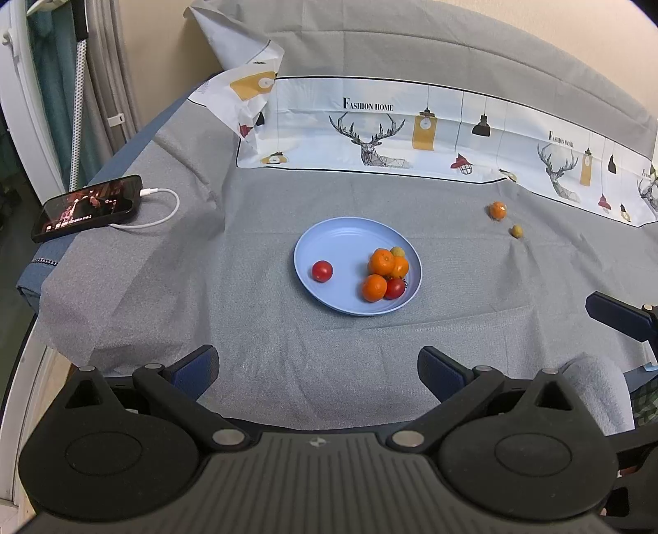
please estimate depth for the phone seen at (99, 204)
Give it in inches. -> About 11.2 inches.
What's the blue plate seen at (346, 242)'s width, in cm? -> About 19.3 centimetres across.
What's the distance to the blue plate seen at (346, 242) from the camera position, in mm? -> Its depth is about 495 millimetres.
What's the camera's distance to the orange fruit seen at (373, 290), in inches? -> Somewhere near 16.2 inches.
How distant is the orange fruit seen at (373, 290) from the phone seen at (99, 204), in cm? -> Best guess: 37.0 centimetres.
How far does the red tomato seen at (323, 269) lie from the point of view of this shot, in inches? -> The depth is 17.1 inches.
